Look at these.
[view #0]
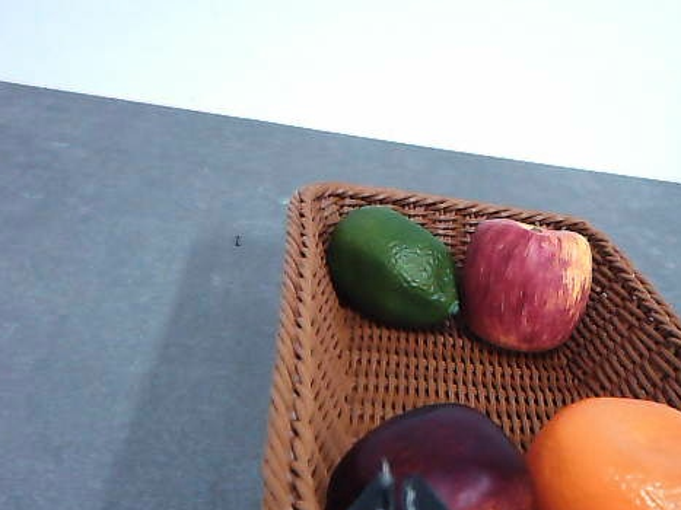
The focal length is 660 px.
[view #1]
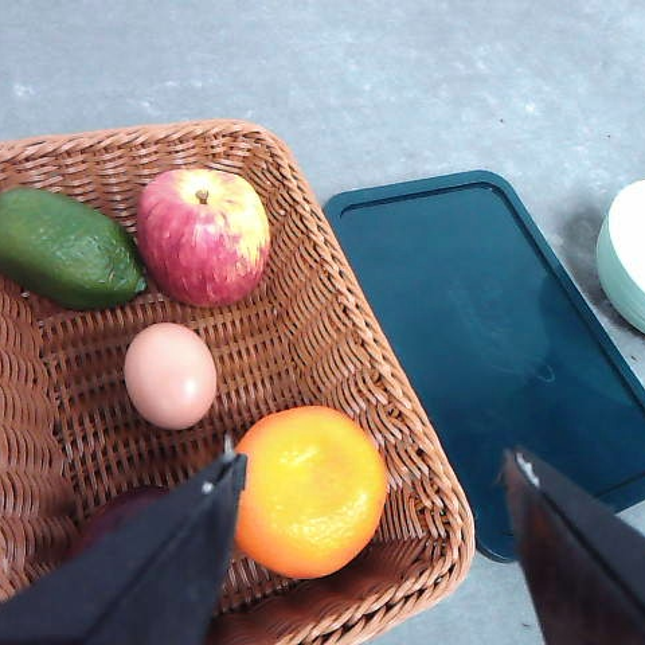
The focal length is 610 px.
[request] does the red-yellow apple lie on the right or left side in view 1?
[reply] left
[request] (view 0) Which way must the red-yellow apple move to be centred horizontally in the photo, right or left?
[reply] left
